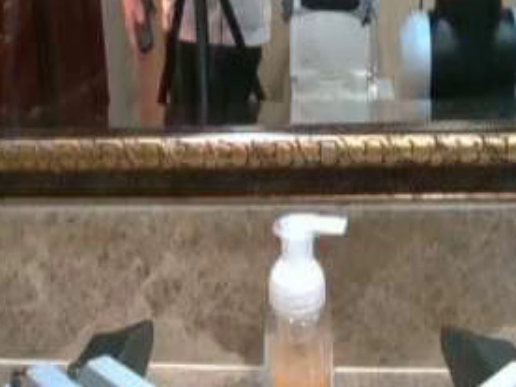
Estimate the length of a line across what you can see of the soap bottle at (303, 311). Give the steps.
True span ~ 4.4 cm
Edges: (269, 309), (328, 314)
Apparent span = sqrt((328 - 269)**2 + (314 - 309)**2) = 59 px
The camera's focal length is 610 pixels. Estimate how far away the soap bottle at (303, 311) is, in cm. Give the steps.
Depth = focal length * true span / apparent span = 610 * 4.4 / 59 = 45.5 cm
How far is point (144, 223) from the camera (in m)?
0.550
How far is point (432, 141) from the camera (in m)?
0.503
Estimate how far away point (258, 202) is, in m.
0.538
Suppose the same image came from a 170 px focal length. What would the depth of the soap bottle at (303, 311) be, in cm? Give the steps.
Depth = focal length * true span / apparent span = 170 * 4.4 / 59 = 12.7 cm
